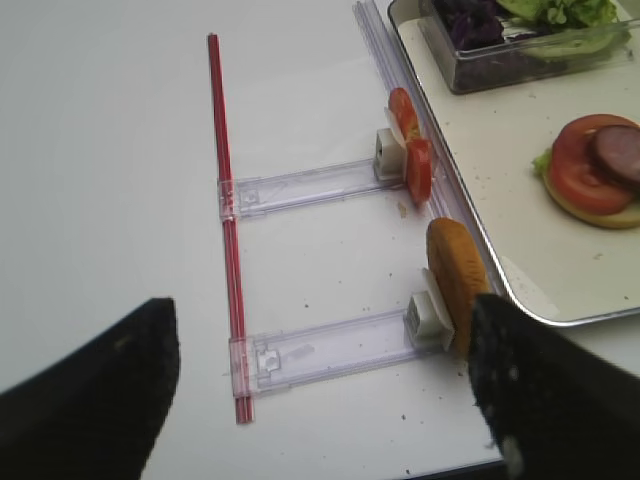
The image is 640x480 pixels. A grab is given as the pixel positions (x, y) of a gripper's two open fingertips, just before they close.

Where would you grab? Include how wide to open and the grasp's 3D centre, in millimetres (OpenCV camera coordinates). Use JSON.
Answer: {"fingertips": [[364, 164], [438, 139]], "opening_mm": 62, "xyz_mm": [63, -50, 380]}

